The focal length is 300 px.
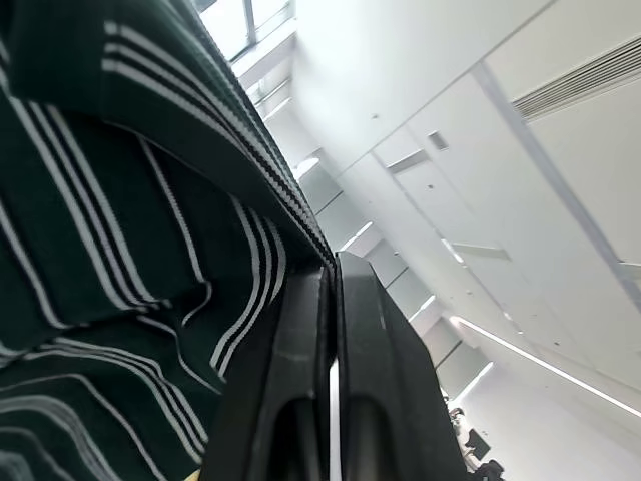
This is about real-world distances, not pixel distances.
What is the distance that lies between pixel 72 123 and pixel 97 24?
26 millimetres

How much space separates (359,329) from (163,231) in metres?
0.064

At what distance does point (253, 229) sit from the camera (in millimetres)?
91

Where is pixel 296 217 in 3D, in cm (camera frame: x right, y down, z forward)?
(-0.8, -1.0, 8.4)

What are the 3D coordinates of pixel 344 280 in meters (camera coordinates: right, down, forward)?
(0.005, 0.007, 0.076)

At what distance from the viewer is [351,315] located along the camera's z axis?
0.066 metres

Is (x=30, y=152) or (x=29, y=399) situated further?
(x=29, y=399)

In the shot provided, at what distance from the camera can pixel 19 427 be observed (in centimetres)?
10.9

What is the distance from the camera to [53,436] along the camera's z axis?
0.114 m

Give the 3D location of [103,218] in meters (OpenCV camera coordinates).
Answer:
(-0.063, -0.010, 0.087)

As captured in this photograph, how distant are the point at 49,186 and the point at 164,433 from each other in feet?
0.347

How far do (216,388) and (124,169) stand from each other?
0.284ft

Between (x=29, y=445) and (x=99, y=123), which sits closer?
(x=99, y=123)

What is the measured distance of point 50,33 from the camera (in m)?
0.064

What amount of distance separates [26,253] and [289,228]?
71 mm

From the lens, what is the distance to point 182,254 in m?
0.093

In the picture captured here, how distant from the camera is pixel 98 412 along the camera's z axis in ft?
0.388

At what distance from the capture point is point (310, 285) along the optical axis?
78 millimetres

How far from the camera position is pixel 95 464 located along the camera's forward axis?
0.121 metres

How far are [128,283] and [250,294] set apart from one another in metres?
0.037

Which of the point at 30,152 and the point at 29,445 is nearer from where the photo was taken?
the point at 30,152
